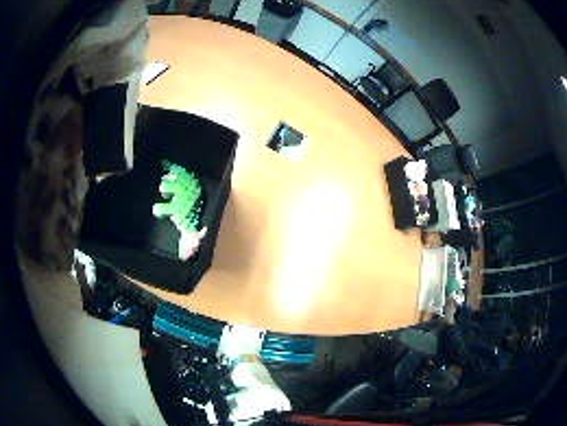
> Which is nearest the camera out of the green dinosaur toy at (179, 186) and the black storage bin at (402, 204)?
the green dinosaur toy
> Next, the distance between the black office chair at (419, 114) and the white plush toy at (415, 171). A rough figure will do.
215 cm
